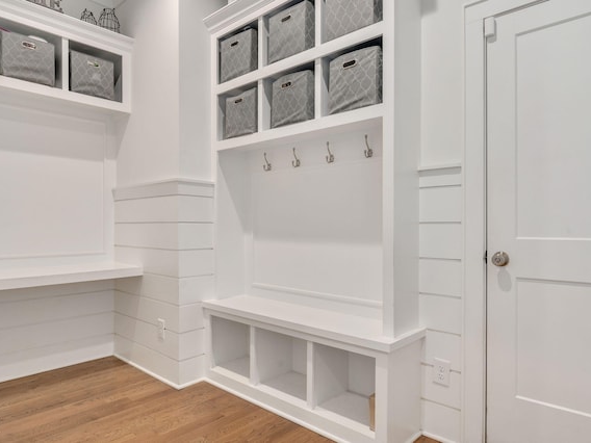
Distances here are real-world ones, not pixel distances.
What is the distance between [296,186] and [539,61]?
1421 mm

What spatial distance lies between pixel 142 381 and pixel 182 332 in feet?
1.47

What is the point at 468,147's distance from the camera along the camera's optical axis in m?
1.86

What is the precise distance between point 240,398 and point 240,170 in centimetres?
150

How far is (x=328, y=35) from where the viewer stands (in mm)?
2100

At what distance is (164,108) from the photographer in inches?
106

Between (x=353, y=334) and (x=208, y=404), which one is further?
(x=208, y=404)

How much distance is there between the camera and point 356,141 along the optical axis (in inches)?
88.8

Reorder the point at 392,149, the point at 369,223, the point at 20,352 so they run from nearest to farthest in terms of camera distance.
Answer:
the point at 392,149
the point at 369,223
the point at 20,352

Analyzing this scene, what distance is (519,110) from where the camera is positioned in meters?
1.74

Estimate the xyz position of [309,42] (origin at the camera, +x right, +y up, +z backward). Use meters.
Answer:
(0.08, 0.98, -2.19)

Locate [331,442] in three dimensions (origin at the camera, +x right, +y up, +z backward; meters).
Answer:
(0.17, -1.06, -1.94)

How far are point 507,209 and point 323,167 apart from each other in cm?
104

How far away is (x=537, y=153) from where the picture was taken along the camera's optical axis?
1.70 metres

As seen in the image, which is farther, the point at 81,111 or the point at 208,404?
the point at 81,111

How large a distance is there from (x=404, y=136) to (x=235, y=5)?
1.41m

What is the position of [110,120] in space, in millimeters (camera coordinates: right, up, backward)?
(-1441, 792, -3141)

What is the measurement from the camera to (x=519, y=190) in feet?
5.71

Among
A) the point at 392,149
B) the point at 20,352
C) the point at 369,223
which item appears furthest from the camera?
the point at 20,352

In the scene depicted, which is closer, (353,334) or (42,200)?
(353,334)

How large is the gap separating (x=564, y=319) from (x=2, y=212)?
127 inches

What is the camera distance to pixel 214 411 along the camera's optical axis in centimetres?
223

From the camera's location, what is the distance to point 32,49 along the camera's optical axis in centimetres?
251
